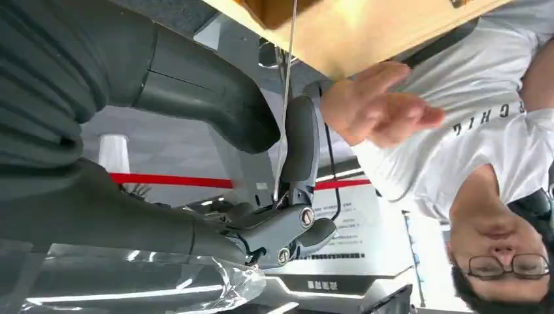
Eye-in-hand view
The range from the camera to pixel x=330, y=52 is 51.4cm.
